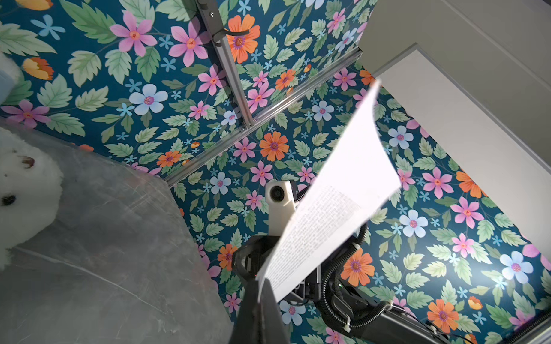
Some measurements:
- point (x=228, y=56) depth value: 0.469 m
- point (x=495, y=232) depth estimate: 0.740 m
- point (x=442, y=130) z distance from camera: 0.913 m
